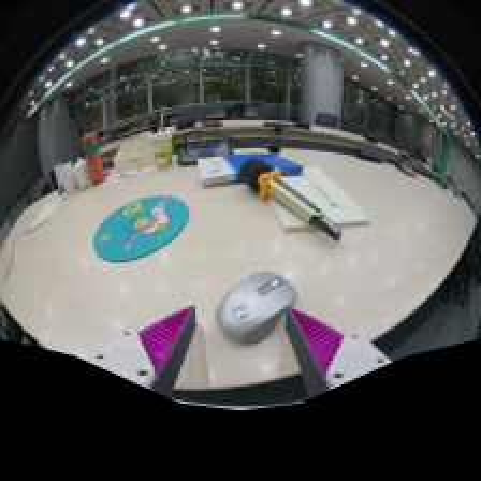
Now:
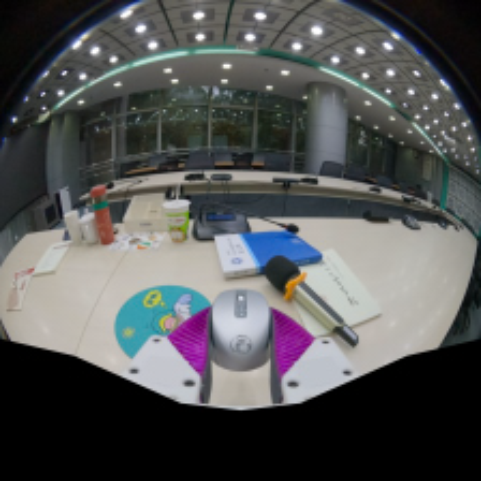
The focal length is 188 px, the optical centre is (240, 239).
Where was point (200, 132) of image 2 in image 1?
[193, 92]
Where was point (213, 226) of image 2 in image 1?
[197, 152]
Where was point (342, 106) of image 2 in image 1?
[337, 65]
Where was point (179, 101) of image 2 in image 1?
[168, 65]
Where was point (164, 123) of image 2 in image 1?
[154, 87]
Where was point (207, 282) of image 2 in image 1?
[185, 191]
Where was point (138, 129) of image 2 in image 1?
[128, 97]
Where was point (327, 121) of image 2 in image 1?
[321, 76]
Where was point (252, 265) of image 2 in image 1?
[229, 172]
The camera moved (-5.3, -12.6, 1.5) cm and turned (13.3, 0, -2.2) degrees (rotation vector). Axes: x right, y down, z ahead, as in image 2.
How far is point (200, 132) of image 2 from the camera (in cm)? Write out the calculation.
Same point in image 1: (193, 92)
Lens distortion: too large to triangulate
Depth by eye ≈ 439.4 cm
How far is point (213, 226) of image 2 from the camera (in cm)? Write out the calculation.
Same point in image 1: (197, 152)
Lens distortion: too large to triangulate
Depth by eye ≈ 66.5 cm
